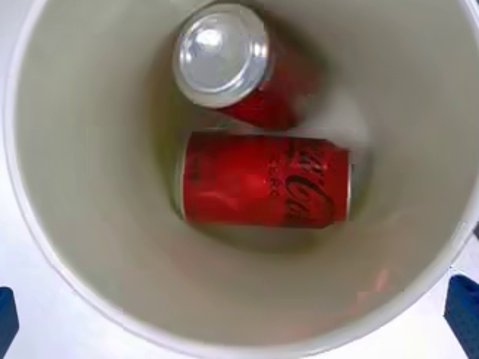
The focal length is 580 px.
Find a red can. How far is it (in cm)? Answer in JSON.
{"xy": [211, 178], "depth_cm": 35.6}
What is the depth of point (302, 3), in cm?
32.1
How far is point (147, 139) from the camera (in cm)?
36.8
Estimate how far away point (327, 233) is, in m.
0.36
